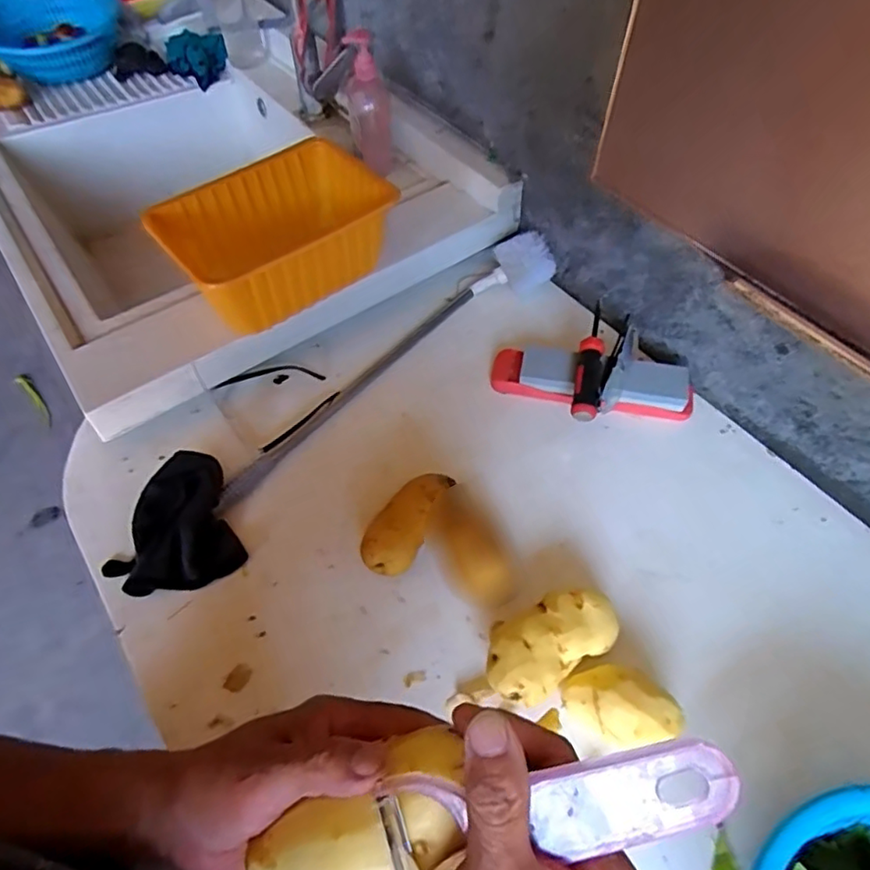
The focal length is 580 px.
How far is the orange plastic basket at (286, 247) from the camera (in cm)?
70.3
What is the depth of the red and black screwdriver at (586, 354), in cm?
70.2
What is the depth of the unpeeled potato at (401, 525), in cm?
61.4
